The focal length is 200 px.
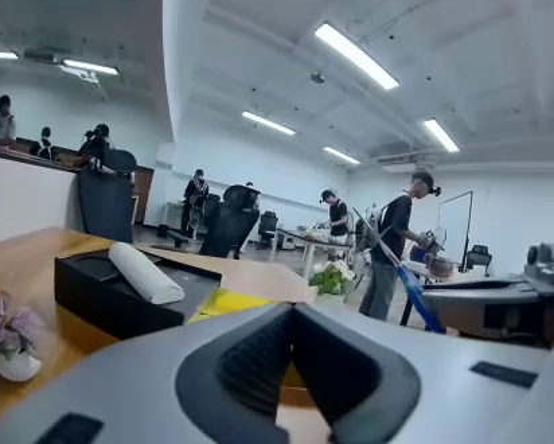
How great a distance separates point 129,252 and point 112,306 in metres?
0.110

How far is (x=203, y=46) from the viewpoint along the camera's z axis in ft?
8.485

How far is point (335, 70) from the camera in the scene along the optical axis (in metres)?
2.664

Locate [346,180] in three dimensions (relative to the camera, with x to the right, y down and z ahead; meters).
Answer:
(2.146, -1.261, 5.980)

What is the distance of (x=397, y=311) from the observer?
2438 millimetres

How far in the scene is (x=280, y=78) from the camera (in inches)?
127.41

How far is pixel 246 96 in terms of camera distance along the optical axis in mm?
3985

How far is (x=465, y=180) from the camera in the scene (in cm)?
356.7

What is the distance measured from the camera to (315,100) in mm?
3693

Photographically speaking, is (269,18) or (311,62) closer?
(269,18)

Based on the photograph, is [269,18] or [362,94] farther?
[362,94]

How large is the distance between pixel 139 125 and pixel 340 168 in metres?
5.536

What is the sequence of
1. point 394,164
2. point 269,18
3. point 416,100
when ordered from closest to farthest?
point 269,18 < point 416,100 < point 394,164

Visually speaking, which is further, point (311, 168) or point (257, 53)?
point (311, 168)

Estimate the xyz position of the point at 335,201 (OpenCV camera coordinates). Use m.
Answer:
(0.897, -0.315, 3.017)

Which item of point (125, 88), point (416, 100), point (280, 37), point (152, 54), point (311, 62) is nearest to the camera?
point (152, 54)

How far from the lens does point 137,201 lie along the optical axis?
4.078 m

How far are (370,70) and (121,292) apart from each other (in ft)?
8.859

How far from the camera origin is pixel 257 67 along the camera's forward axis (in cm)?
303.6

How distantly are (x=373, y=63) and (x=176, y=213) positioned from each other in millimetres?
4468

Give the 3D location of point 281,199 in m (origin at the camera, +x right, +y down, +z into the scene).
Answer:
(0.125, -0.595, 5.401)

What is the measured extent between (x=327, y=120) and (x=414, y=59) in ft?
7.930

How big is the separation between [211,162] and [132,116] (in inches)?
84.95
